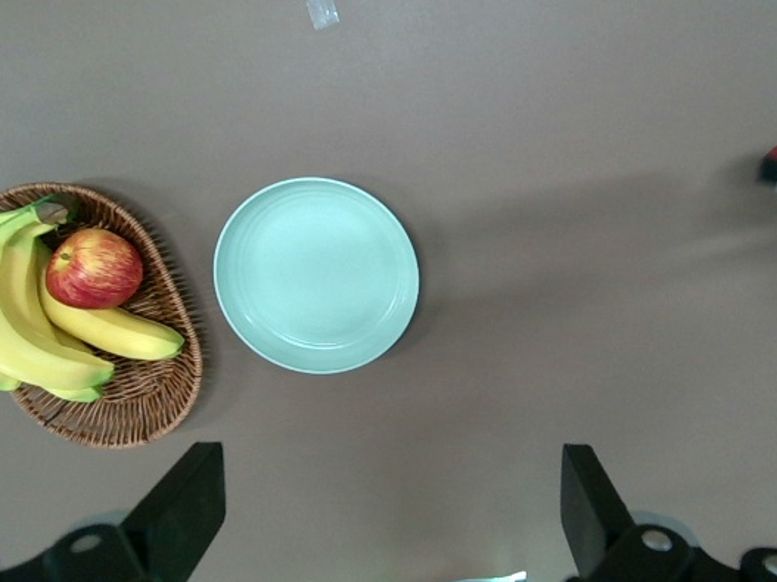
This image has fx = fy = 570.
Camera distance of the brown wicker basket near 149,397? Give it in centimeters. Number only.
60.0
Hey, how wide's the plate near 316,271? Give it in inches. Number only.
7.8
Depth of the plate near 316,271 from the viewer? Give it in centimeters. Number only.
56.9
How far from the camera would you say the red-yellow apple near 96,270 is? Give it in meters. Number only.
0.504
